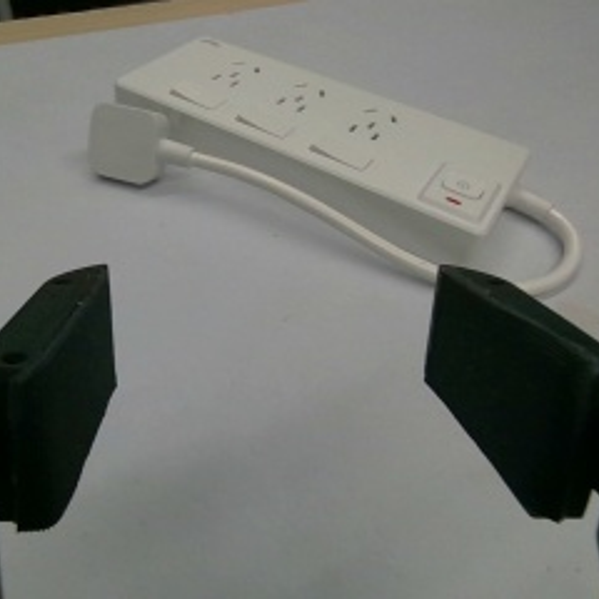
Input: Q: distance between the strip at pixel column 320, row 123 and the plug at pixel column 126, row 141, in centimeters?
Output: 10.1 centimeters
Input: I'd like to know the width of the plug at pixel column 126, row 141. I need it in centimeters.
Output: 3.6 centimeters
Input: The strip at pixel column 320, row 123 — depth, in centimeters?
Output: 28.4 centimeters
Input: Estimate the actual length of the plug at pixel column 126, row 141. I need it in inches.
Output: 2.0 inches
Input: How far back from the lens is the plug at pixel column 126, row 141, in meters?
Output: 0.267 meters
